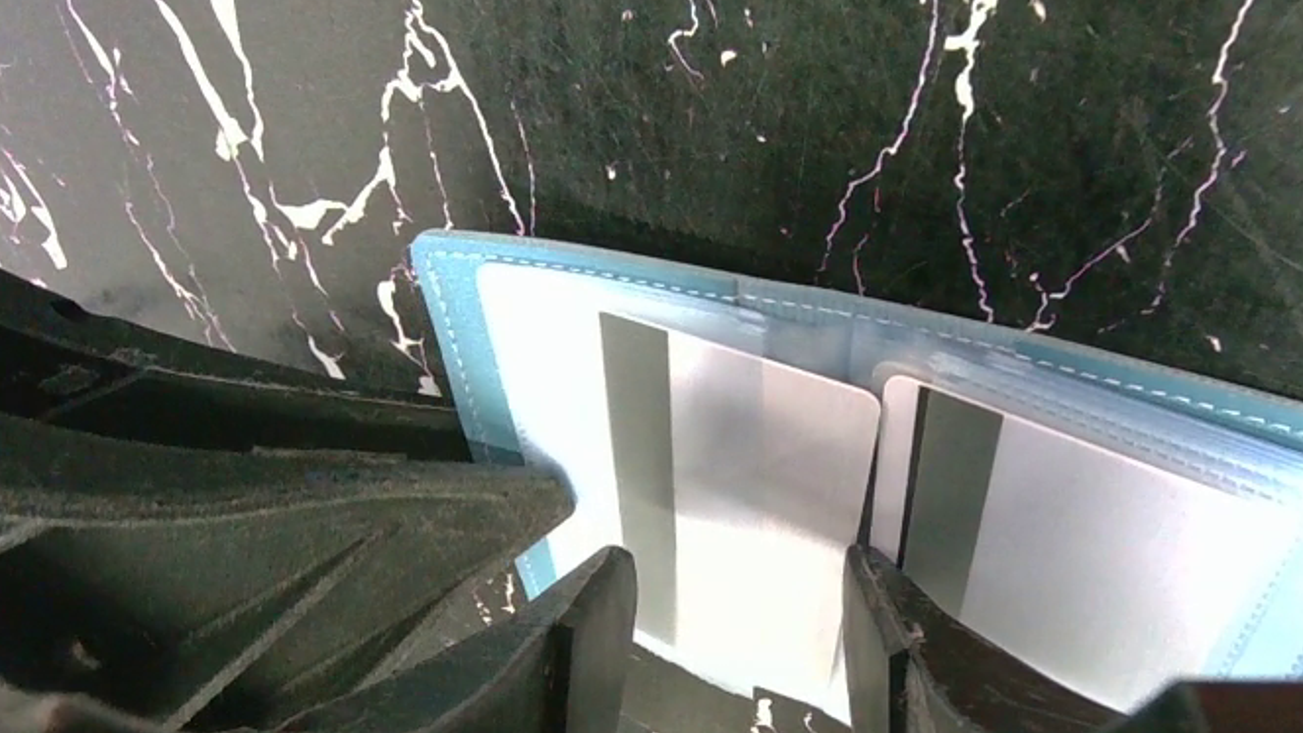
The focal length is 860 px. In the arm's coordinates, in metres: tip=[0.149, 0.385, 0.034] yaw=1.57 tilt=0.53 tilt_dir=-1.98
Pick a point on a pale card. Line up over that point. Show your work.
Pale card: pixel (759, 458)
Spot straight below the gripper: (763, 527)
Gap right in the image ≈ 0.000 m
Gap up in the image ≈ 0.016 m
Image right, in the arm's axes = (cos(yaw), sin(yaw)) = (cos(1.57), sin(1.57)) = (0.001, 1.000)
Image up, in the arm's axes = (-sin(yaw), cos(yaw)) = (-1.000, 0.001)
Move = gap right * image right + gap up * image up = 0.000 * (0.001, 1.000) + 0.016 * (-1.000, 0.001) = (-0.016, 0.000) m
Target = tip + move = (0.149, 0.385) + (-0.016, 0.000) = (0.133, 0.385) m
Distance to move = sqrt((-0.016)^2 + 0.000^2) = 0.016 m
Lined up to begin with (within 0.02 m)? 0.016 < 0.02, so yes
